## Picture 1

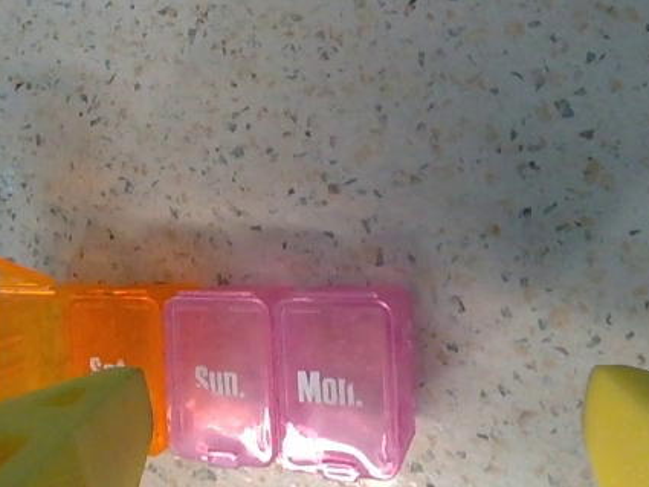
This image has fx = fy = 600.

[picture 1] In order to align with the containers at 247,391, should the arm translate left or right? I'd say left.
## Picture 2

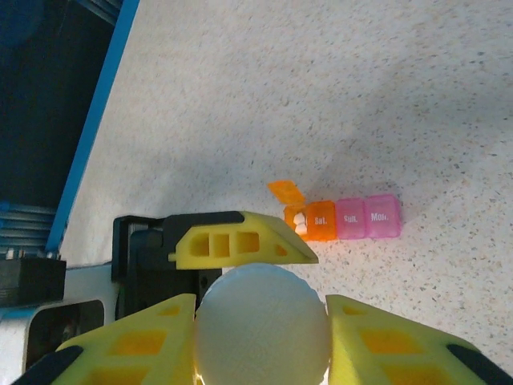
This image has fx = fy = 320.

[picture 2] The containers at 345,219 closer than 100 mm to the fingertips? No.
